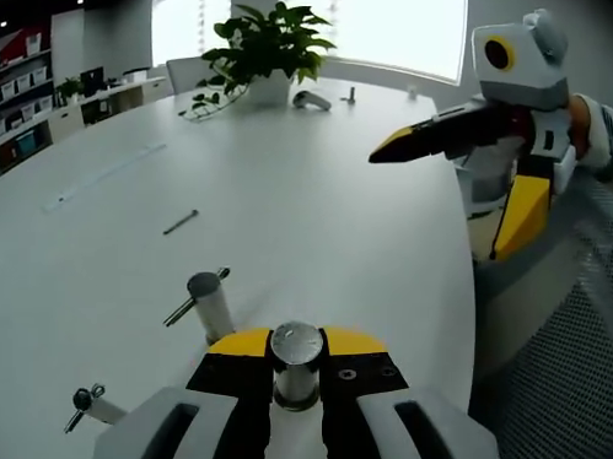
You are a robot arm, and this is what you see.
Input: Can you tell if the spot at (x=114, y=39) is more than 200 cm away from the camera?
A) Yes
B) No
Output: A
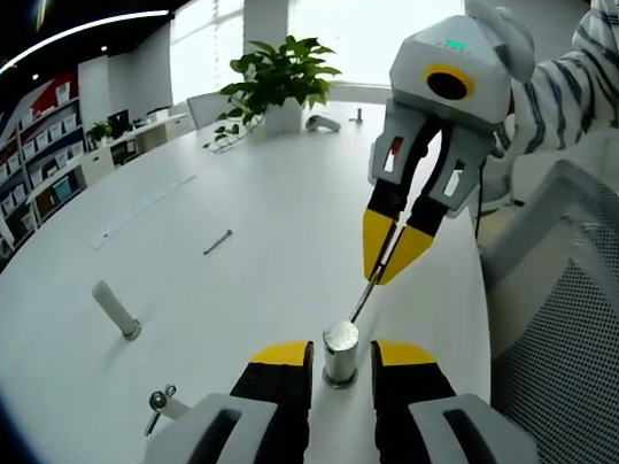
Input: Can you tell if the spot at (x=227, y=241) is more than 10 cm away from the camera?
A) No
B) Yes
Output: B
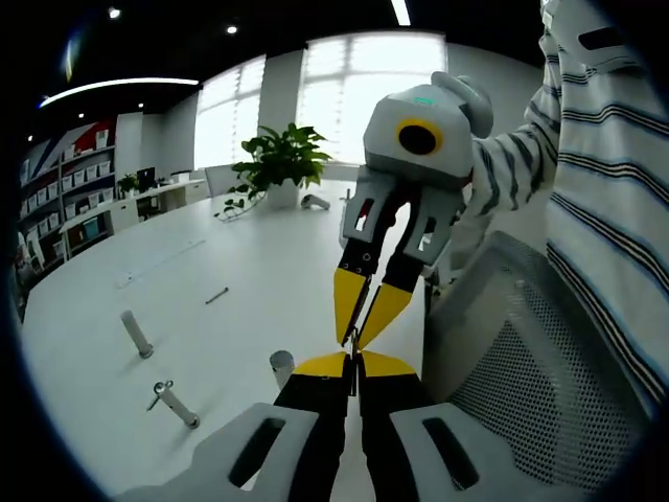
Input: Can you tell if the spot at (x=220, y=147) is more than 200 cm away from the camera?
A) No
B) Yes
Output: B
